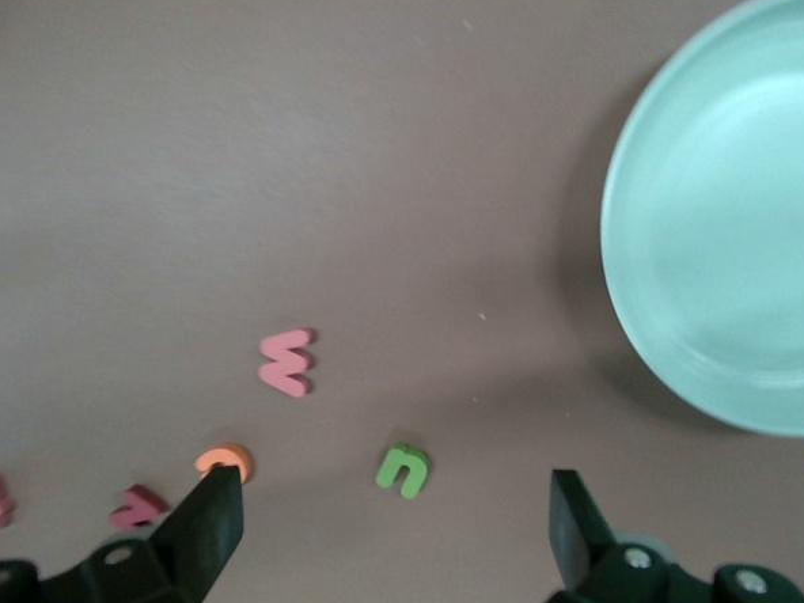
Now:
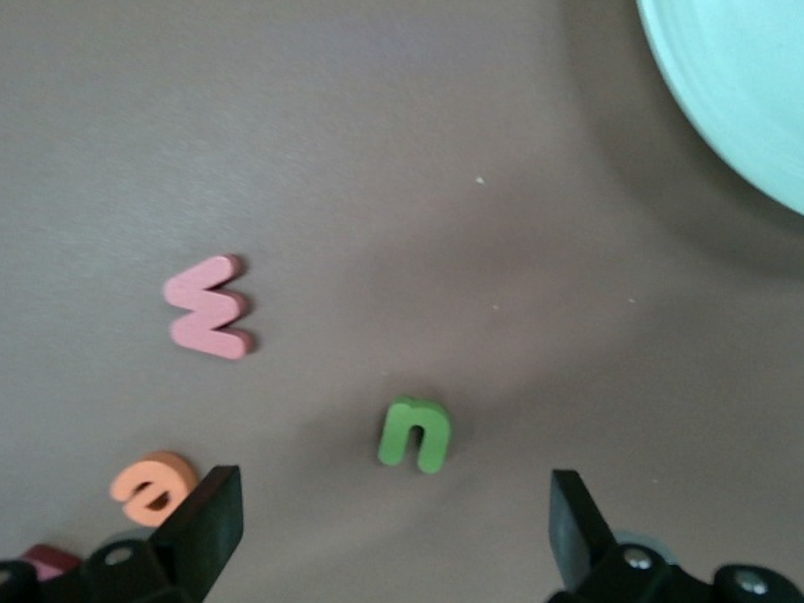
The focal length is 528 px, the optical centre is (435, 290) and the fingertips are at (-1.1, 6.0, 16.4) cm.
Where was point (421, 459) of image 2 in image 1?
[403, 488]
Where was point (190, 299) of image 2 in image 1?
[276, 353]
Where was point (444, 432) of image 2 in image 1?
[423, 474]
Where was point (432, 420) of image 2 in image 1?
[416, 464]
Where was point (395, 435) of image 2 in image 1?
[390, 468]
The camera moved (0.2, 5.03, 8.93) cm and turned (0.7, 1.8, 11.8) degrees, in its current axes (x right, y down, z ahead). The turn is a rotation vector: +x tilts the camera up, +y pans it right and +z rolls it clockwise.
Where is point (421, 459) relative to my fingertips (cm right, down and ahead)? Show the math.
Match in image 1: (403, 488)
Lens distortion: too large to triangulate
Depth by eye ≈ 18.9 cm
Right of the camera = (x − centre x) × depth / focal length = (421 − 435) × 18.9 / 528 = -0.5 cm
Down from the camera = (y − centre y) × depth / focal length = (459 − 290) × 18.9 / 528 = 6.0 cm
From the fingertips = (right, down, depth) − fingertips = (-0.5, 6.0, 18.9) − (-1.1, 6.0, 16.4) = (0.6, 0.0, 2.5) cm
Would closing now pinch that exact spot? no
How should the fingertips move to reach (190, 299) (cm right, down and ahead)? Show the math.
Match in image 1: (276, 353)
Lens distortion: small
With the camera's turn undone = (276, 353) rotated by (-0.7, -1.8, -11.8) degrees = (275, 393)
Shift in y = 393 − 299 = 94 px
Pixels from centre = 393 − 290 = 103 px
Depth = (focal length × move down − pixels from centre × move ahead) / shift = (528 × 5.03 − 103 × 8.93) / 94 = (2655.84 − 919.79) / 94 = 1736.05 / 94 = 18.5 cm
Right of the camera = (x − centre x) × depth / focal length = (190 − 435) × 18.5 / 528 = -8.6 cm
Down from the camera = (y − centre y) × depth / focal length = (299 − 290) × 18.5 / 528 = 0.3 cm
From the fingertips = (right, down, depth) − fingertips = (-8.6, 0.3, 18.5) − (-1.1, 6.0, 16.4) = (-7.5, -5.7, 2.1) cm
Would closing now pinch that exact spot? no
